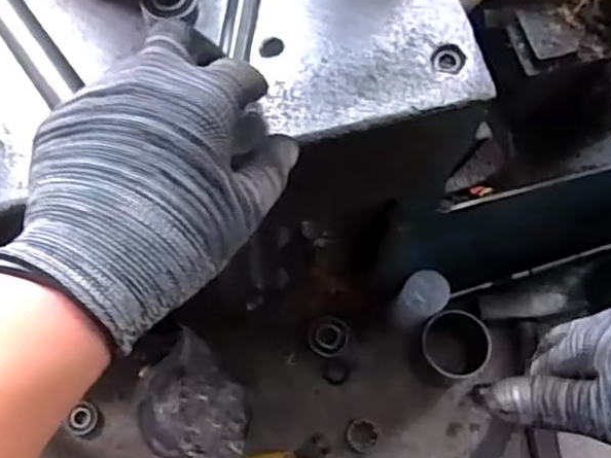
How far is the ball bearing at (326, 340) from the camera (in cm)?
77.4
